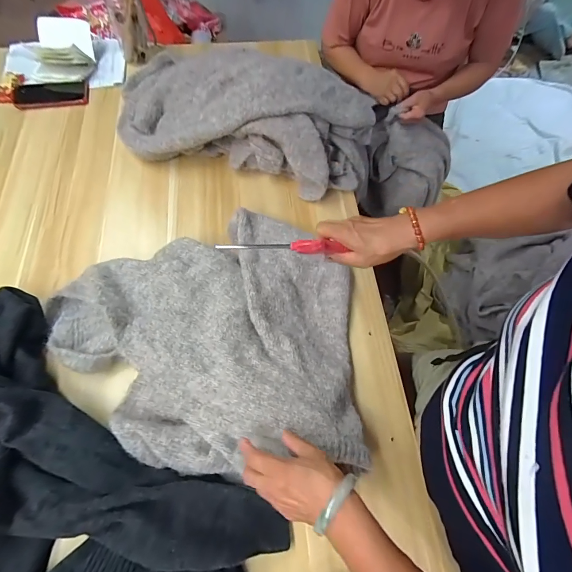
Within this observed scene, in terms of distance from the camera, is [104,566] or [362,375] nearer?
[104,566]

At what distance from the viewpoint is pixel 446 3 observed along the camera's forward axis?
2.328ft

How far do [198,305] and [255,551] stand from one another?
36.0 cm

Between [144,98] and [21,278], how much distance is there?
1.540ft

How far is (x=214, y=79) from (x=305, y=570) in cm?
88.0

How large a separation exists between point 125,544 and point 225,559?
12.3 cm

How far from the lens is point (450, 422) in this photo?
1.160 ft

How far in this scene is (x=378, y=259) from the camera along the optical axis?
41.5 centimetres

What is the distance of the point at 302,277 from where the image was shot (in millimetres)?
597

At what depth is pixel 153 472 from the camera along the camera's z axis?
0.46 m

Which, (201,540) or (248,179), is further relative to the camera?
(248,179)

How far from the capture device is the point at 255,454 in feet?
1.23

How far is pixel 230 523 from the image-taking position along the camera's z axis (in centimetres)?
42.1

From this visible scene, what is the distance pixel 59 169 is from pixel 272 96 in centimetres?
49.8

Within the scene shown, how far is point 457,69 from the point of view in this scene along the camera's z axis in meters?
0.82

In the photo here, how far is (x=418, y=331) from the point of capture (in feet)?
4.13

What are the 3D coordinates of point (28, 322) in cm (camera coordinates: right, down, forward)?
(-42.3, 6.0, 51.7)

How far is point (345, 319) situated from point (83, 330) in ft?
1.54

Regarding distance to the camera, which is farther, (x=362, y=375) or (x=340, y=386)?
(x=362, y=375)

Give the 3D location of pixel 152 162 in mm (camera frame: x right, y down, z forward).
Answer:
(-298, -277, 707)

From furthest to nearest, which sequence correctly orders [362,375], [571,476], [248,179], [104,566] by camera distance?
[248,179]
[362,375]
[104,566]
[571,476]

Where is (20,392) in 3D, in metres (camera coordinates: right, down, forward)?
(-0.374, 0.150, 0.444)

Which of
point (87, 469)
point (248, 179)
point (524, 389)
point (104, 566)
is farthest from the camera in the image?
point (248, 179)
